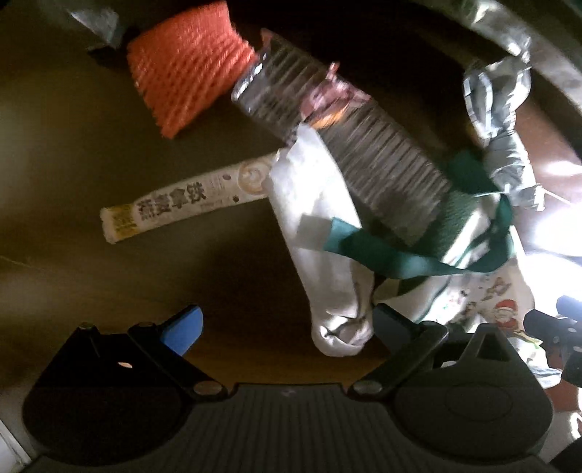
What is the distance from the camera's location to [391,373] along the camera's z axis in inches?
2.58

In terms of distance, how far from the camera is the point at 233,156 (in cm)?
15.9

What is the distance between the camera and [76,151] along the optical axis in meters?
0.154

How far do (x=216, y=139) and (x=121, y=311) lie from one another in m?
0.145

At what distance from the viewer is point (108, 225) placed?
16.6 centimetres

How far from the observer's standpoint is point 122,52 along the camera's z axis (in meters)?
0.143

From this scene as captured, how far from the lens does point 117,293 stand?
174mm

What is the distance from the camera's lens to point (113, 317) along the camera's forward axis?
0.581ft

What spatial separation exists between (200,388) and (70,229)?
7.53 inches

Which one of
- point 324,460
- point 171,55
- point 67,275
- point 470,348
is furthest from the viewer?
point 67,275

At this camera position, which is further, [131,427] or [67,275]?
[67,275]

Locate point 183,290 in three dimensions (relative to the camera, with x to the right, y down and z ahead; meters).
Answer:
(-0.071, 0.034, 0.175)

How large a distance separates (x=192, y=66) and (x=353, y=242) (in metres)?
0.141

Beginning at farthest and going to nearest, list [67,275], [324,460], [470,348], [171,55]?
[67,275], [171,55], [470,348], [324,460]

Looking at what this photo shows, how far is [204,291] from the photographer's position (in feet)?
0.576

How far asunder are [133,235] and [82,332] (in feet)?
0.339

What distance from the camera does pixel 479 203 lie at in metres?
0.153

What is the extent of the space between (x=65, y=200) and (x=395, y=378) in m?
0.239

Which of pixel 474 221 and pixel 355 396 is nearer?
pixel 355 396

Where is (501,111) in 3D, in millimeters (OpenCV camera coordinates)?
(152, -92, 131)

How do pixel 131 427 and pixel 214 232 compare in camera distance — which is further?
pixel 214 232

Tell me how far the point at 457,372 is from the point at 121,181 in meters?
0.207

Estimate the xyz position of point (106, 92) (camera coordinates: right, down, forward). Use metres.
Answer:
(-0.135, -0.111, 0.147)
